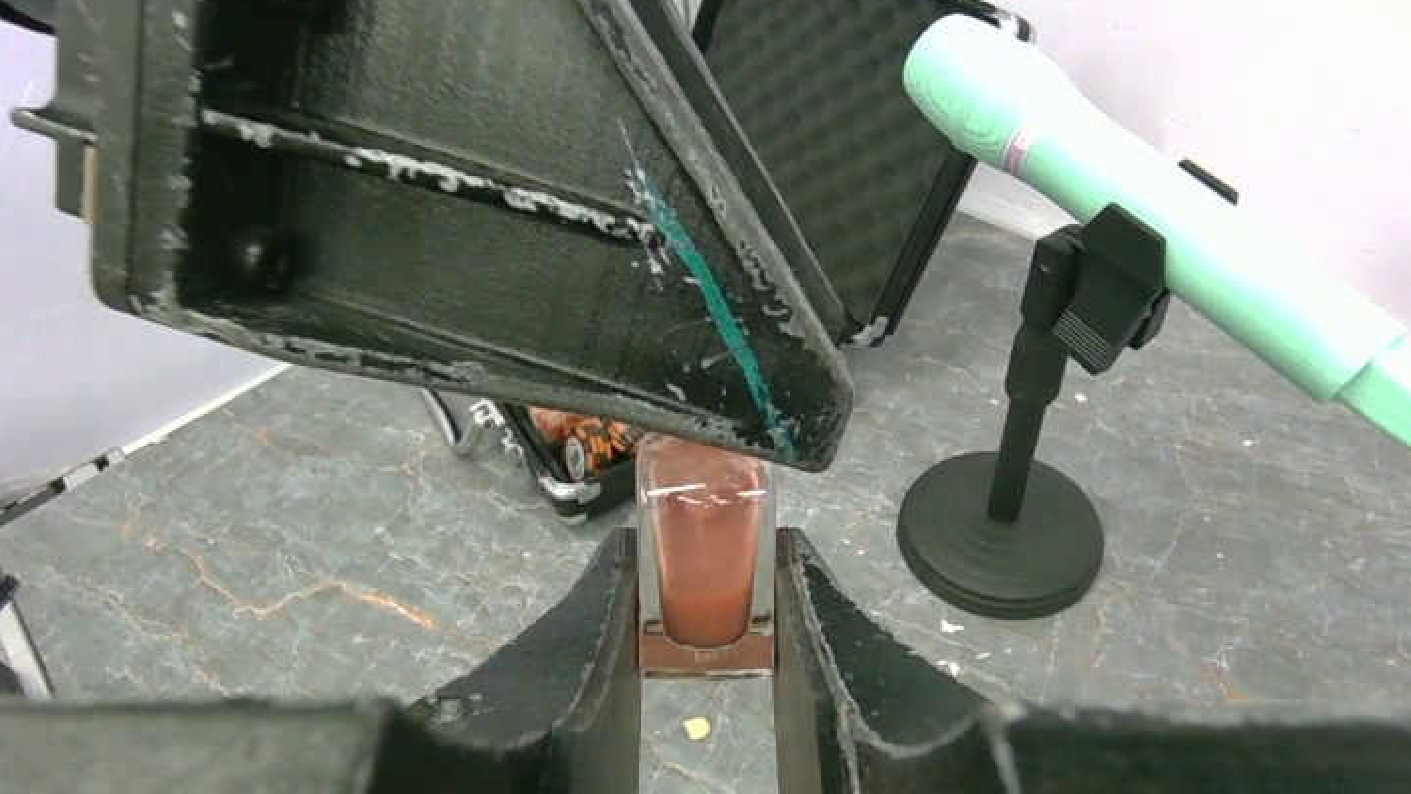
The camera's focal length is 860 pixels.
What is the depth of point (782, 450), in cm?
11.2
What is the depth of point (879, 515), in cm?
49.8
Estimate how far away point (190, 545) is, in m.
0.53
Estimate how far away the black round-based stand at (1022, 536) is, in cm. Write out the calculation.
Real size: about 10.8 cm
Endpoints: (899, 536), (1103, 536)
Size in pixels = 1103 - 899 = 204 px
Distance from the camera = focal length * real size / size in pixels = 860 * 10.8 / 204 = 45.5 cm
